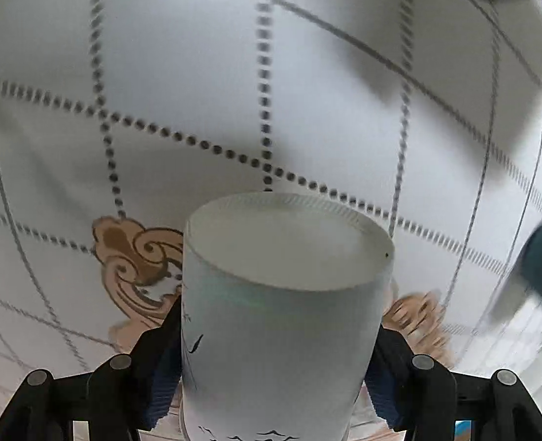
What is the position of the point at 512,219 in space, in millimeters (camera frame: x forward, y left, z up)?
(180, -187, 1)

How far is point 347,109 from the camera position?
121 mm

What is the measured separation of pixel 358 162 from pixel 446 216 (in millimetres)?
76

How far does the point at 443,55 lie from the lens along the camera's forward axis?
0.113m

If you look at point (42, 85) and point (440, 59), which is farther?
point (440, 59)

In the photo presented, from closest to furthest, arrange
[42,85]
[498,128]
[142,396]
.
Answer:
[142,396]
[42,85]
[498,128]

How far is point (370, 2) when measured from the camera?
9.8 centimetres

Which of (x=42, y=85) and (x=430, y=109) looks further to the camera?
(x=430, y=109)

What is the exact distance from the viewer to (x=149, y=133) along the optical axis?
11.1 centimetres

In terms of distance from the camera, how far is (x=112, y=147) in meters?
0.110

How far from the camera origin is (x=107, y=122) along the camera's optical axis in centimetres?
10.5

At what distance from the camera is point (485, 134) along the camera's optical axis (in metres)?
0.140

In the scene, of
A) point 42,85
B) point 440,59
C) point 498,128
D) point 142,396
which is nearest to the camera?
point 142,396

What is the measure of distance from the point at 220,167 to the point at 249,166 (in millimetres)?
12

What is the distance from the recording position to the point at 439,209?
15.9 cm

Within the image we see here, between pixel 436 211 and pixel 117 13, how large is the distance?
0.187 meters

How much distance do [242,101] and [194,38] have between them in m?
0.032

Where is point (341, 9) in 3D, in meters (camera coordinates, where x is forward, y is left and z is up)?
(0.099, -0.028, 0.085)

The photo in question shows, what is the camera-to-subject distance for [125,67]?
0.314 ft

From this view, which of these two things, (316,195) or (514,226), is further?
(514,226)

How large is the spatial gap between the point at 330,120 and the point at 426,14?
0.073 meters

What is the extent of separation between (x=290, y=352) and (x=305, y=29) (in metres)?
0.112

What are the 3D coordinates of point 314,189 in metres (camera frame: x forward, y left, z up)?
(0.136, -0.020, 0.014)
